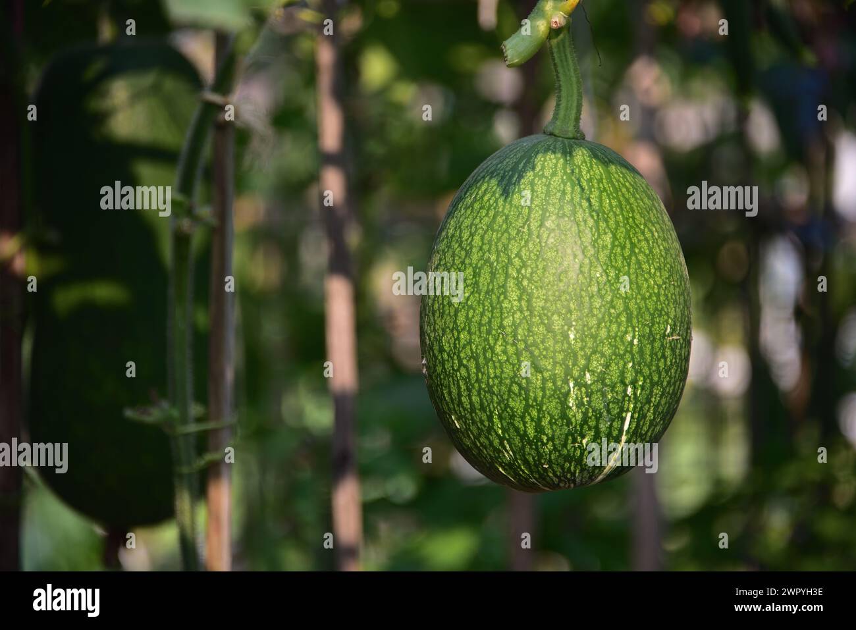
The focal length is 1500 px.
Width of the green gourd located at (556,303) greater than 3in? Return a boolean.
true

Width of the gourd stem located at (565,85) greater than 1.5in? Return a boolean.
false

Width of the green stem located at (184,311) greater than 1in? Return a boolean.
false

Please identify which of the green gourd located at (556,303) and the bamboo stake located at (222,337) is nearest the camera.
The green gourd.

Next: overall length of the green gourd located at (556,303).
That's around 29.8cm.

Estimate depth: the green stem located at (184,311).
The green stem located at (184,311) sits about 106.2cm away.

